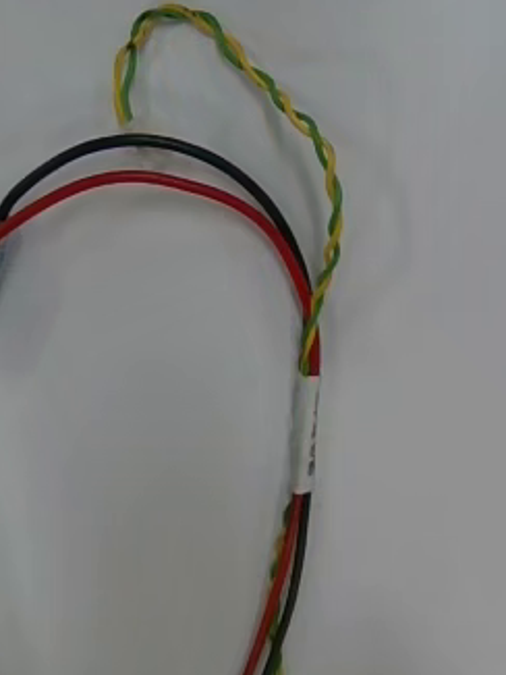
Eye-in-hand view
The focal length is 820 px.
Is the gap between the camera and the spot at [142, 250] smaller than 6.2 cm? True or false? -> false
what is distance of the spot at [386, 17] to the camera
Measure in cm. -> 13.0 cm
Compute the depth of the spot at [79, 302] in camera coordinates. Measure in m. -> 0.148 m
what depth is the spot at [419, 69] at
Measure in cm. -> 13.2 cm
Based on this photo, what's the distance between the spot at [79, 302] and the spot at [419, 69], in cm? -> 7.0 cm
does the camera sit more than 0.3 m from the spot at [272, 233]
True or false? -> false
